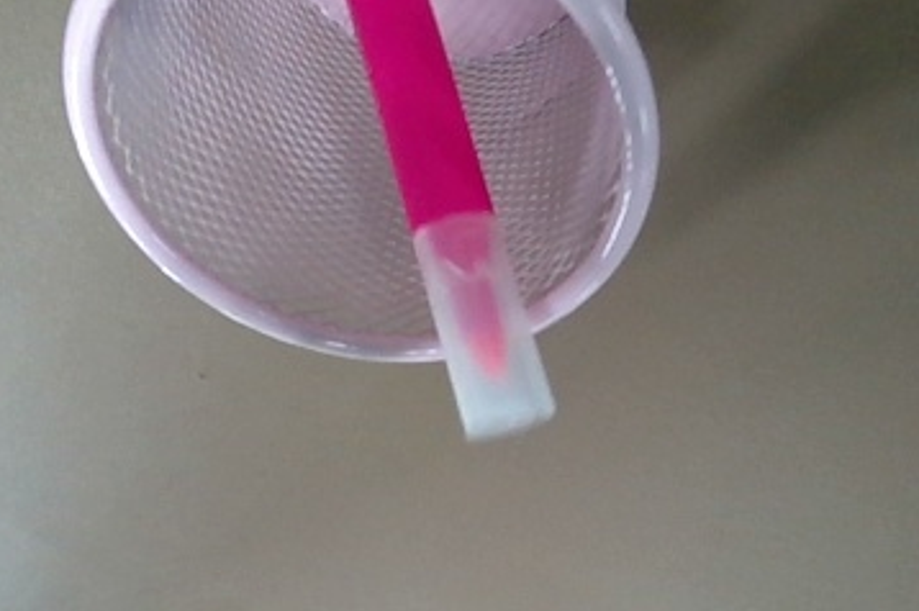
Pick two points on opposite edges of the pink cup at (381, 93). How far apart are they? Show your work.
Actual size ≈ 8.3 cm
Edge pixels: (65, 93), (653, 93)
Size in pixels = 653 - 65 = 588 px
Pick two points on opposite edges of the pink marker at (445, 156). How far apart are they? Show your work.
Actual size ≈ 1.3 cm
Edge pixels: (397, 171), (476, 148)
Size in pixels = √((476 - 397)² + (171 - 148)²) = 82 px
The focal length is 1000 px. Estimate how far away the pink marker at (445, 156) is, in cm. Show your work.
Depth = focal length · actual size / size in pixels = 1000 · 1.3 / 82 = 15.9 cm
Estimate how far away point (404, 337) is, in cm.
17.9
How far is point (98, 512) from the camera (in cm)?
44.7
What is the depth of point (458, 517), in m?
0.392
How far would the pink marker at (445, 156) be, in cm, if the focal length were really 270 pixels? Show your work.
Depth = focal length · actual size / size in pixels = 270 · 1.3 / 82 = 4.3 cm
